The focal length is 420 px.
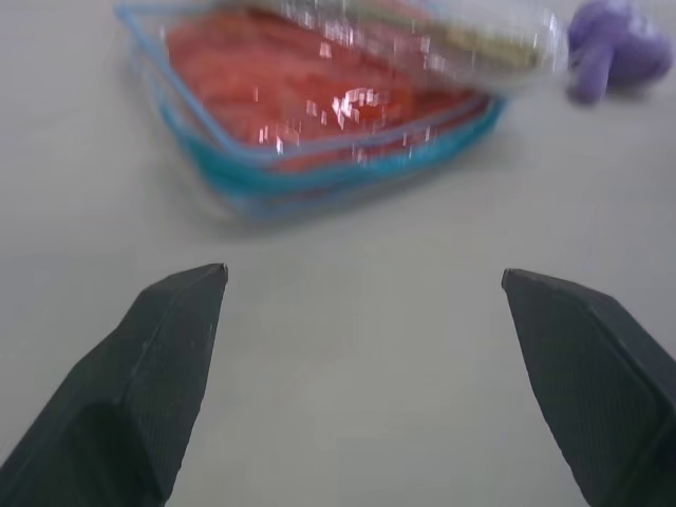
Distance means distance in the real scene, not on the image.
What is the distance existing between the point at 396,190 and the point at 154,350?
180mm

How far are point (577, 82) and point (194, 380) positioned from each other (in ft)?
1.214

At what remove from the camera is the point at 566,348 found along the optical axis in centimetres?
7.4

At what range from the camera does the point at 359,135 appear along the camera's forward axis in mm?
219

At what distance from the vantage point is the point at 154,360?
0.063 meters

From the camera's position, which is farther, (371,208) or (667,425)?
(371,208)

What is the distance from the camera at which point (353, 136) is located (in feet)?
0.715

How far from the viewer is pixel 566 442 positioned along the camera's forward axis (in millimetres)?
73

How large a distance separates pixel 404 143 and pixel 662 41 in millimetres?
273

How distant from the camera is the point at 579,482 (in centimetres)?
6.9

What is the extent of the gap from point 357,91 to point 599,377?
0.681 feet

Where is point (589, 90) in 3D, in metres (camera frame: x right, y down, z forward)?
(0.197, -0.130, 0.318)

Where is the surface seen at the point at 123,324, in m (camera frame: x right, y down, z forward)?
(-0.035, 0.011, 0.067)

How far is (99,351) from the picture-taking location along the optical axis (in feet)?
0.203

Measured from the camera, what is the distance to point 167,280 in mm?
82

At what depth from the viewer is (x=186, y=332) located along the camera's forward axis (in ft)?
0.243

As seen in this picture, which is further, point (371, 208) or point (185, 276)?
point (371, 208)

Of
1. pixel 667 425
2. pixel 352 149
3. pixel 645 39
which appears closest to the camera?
pixel 667 425

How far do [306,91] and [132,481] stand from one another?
212 mm

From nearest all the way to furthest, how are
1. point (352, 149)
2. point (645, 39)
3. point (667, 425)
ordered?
point (667, 425)
point (352, 149)
point (645, 39)

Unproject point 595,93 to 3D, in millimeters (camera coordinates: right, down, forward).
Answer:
(201, -127, 317)

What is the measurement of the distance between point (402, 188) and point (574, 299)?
0.159 m
